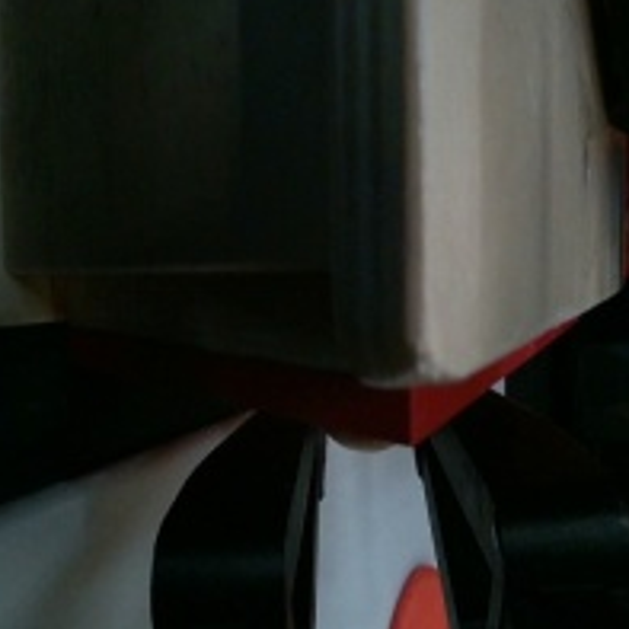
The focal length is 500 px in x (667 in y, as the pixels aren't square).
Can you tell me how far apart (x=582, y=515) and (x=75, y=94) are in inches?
3.57

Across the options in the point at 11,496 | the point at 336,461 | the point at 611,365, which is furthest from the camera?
the point at 611,365

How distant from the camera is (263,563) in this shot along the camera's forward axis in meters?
0.072

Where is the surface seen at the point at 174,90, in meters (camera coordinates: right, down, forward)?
(-0.018, -0.022, 0.066)

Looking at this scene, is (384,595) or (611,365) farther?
(611,365)

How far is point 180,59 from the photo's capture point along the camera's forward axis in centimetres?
6.5

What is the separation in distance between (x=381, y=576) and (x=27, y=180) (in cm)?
17.2

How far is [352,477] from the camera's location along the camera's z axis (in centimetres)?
18.7

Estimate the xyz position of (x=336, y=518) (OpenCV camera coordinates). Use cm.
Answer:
(0.8, 5.5, 18.1)

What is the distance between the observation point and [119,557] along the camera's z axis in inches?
4.52

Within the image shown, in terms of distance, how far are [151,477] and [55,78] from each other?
0.069 m

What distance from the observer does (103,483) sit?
11.2 centimetres

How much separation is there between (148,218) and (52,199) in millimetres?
25

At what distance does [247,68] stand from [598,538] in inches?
2.69

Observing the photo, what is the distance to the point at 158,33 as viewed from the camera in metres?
0.067

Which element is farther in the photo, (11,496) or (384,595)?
(384,595)

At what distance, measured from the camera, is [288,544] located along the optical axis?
0.079 m

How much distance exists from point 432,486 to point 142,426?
70 millimetres

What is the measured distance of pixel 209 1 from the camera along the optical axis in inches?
2.41

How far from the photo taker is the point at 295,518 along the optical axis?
0.289 feet

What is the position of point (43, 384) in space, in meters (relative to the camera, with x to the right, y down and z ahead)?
(-0.055, 0.011, 0.104)

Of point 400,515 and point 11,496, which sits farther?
point 400,515

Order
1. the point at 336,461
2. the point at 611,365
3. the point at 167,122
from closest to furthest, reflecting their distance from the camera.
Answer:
the point at 167,122, the point at 336,461, the point at 611,365
